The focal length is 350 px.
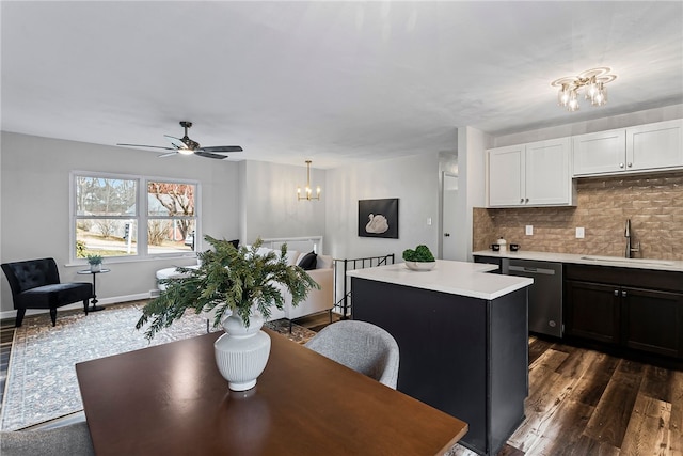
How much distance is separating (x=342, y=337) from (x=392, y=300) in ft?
2.97

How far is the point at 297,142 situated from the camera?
4938mm

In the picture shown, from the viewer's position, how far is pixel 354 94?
3.07m

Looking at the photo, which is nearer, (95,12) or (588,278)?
(95,12)

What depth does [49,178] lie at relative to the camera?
4805 mm

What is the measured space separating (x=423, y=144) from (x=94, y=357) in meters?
4.60

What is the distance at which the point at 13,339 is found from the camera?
3.83 meters

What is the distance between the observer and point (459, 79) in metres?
2.73

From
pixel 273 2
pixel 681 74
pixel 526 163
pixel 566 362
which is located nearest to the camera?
pixel 273 2

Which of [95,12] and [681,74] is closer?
[95,12]

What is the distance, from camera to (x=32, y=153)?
4.68 meters

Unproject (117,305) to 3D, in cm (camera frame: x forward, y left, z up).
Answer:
(520, 332, -116)

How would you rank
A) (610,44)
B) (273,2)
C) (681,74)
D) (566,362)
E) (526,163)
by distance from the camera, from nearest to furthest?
1. (273,2)
2. (610,44)
3. (681,74)
4. (566,362)
5. (526,163)

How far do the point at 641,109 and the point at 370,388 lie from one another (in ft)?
13.1

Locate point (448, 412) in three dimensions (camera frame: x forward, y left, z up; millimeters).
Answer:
(2115, -649, -1118)

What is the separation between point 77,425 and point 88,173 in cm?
502

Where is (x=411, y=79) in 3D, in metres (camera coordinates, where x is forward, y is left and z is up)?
(2.73, -0.55, 1.16)

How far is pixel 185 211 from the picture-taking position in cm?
608

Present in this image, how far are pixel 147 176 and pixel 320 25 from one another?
473cm

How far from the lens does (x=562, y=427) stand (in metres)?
2.25

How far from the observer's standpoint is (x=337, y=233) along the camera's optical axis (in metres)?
7.15

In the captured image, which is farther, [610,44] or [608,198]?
[608,198]

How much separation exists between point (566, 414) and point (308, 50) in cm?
299
